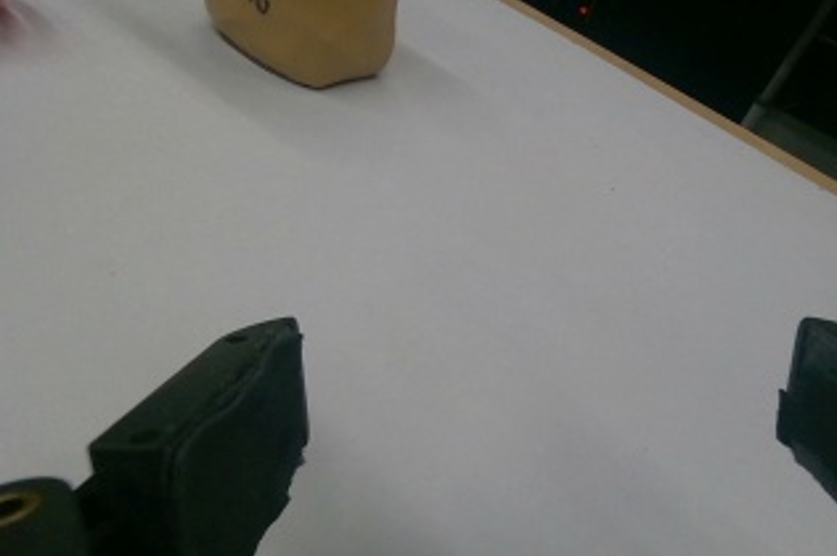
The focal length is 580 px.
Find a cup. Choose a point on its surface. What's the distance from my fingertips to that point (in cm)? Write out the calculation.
Where the fingertips would meet: at (542, 340), depth: about 11.2 cm
Cup: at (305, 35), depth: about 23.3 cm
Ahead = object depth - fingertip depth = 23.3 - 11.2 = 12.1 cm
Right of the fingertips: about -8.7 cm
Down from the fingertips: about -11.7 cm
Straight-line distance = sqrt(ahead^2 + right^2 + down^2) = sqrt(12.1^2 + (-8.7)^2 + (-11.7)^2) = 18.9 cm
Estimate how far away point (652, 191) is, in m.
0.285
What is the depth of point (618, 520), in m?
0.146
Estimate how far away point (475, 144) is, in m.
0.262
